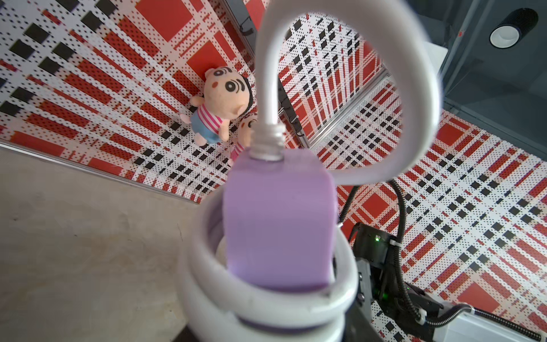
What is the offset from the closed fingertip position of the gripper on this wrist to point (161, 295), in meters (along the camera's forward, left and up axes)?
(0.254, 0.210, -0.166)

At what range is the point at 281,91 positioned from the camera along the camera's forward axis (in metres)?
0.572

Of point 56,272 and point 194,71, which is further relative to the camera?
point 194,71

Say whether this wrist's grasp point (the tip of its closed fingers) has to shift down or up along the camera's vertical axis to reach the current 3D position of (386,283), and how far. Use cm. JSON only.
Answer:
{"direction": "down", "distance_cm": 13.0}

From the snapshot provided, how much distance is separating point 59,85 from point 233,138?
15.68 inches

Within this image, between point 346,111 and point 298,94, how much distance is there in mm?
342

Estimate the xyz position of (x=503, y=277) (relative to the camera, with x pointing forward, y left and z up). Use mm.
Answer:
(562, -668, -299)

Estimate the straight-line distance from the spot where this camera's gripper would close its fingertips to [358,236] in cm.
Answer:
30.8

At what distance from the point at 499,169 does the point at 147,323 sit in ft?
3.411

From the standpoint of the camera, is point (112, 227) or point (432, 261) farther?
point (432, 261)

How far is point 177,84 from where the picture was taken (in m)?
0.451

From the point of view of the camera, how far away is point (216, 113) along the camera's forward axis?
440 millimetres

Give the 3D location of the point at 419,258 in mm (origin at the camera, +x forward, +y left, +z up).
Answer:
(650, -486, -282)

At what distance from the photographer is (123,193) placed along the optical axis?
446 millimetres

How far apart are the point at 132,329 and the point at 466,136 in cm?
106.6

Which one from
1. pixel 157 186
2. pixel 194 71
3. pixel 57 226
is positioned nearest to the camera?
pixel 57 226

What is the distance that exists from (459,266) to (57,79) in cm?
109.6

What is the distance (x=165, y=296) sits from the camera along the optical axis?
354mm

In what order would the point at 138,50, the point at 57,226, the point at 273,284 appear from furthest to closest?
the point at 138,50 > the point at 57,226 > the point at 273,284

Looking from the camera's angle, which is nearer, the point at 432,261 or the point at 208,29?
the point at 208,29

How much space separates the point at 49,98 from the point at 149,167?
243 millimetres

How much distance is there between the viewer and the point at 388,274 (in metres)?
0.324

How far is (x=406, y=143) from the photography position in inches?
2.30

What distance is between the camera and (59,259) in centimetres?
27.0

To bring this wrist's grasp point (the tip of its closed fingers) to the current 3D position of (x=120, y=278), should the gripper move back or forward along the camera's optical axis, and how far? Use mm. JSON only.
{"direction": "forward", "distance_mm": 220}

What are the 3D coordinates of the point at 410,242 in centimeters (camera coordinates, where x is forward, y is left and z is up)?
(67.3, -47.1, -24.2)

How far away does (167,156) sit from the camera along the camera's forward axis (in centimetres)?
56.6
